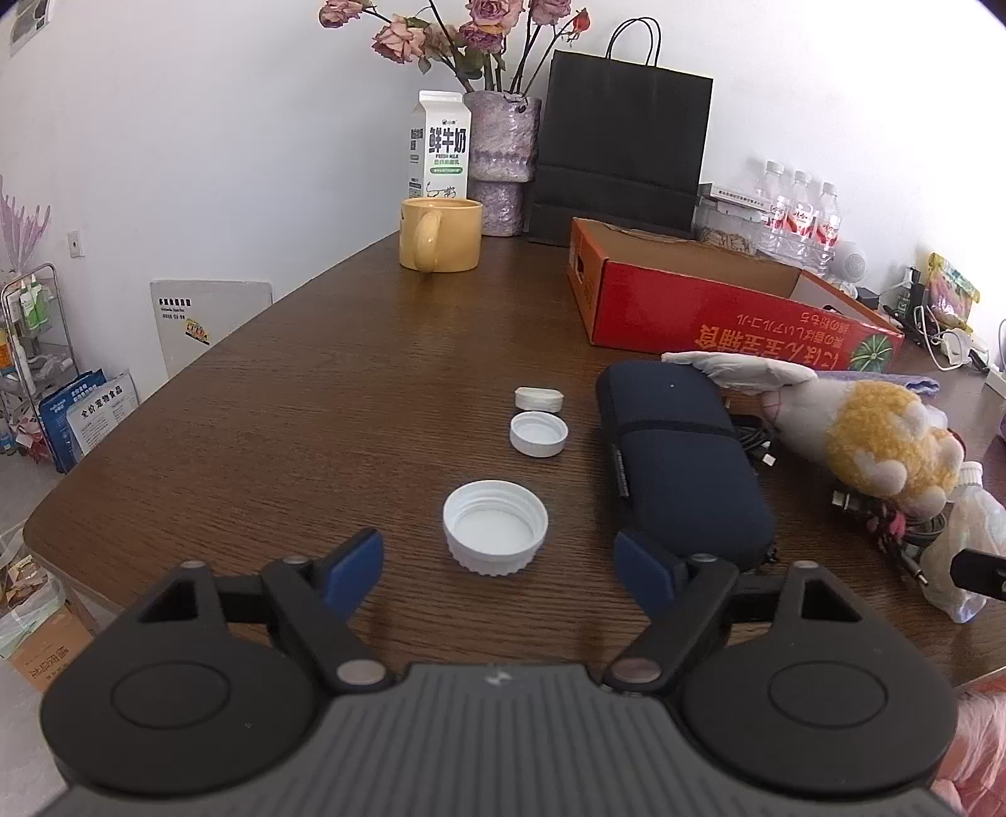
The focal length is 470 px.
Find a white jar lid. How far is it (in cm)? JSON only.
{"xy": [536, 432], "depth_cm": 24.3}
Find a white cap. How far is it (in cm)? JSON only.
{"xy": [494, 520], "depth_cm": 18.6}
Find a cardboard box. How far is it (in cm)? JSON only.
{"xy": [647, 293], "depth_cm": 33.7}
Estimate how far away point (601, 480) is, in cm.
23.0
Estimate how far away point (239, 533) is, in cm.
17.6
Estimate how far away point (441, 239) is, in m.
0.482
